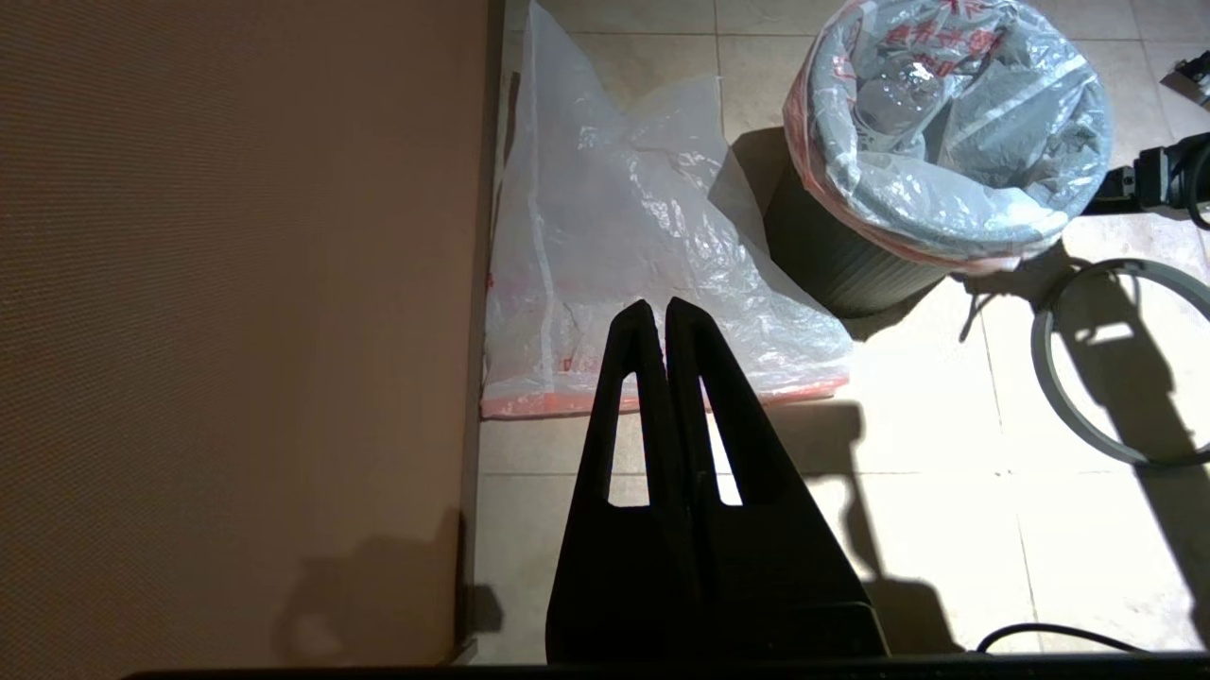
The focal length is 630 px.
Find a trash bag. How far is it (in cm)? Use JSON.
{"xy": [947, 110], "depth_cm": 59.7}
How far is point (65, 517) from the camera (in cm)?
18.2
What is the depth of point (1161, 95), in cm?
88.8
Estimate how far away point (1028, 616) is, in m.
0.668
